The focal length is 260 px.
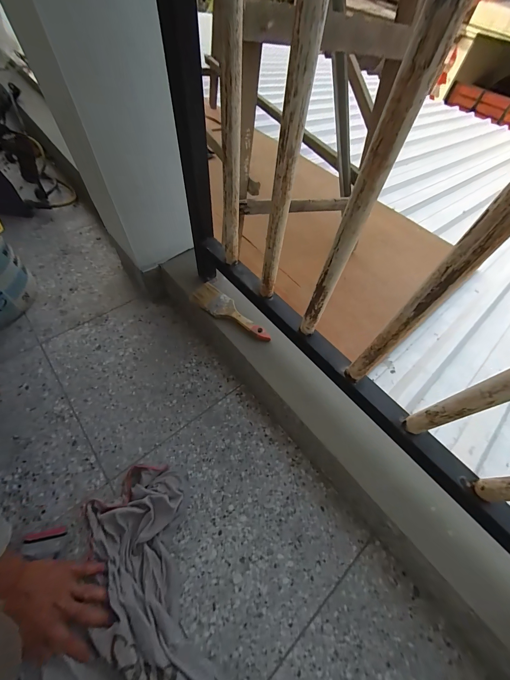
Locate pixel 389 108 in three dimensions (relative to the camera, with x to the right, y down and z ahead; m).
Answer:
(0.100, -0.172, 0.193)

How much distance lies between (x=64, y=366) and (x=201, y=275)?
1.321ft

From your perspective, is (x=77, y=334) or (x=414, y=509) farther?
(x=77, y=334)

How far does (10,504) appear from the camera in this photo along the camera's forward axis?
1.591ft

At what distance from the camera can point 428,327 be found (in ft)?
3.381

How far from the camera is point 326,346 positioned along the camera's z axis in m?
0.449

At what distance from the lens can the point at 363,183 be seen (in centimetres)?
23.6

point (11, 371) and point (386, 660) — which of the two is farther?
point (11, 371)

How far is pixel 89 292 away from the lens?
0.771 m

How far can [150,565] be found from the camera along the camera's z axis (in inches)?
17.36

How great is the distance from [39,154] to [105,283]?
2.770 feet

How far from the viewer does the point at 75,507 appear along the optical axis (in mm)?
492

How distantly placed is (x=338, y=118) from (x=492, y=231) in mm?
989

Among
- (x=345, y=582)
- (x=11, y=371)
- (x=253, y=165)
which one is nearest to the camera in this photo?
(x=345, y=582)

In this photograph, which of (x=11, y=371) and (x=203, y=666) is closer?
(x=203, y=666)

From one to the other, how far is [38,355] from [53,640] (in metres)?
0.539

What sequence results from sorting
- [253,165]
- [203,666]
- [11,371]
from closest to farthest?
[203,666]
[11,371]
[253,165]

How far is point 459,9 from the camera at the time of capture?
151 millimetres

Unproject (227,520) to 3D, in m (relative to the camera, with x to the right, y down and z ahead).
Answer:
(-0.052, 0.345, 0.498)

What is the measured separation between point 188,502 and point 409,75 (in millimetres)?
642

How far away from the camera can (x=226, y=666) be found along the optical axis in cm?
39.6

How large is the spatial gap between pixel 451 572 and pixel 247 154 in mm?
1017

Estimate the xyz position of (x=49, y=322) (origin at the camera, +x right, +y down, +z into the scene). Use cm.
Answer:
(-55.7, -4.7, 70.4)
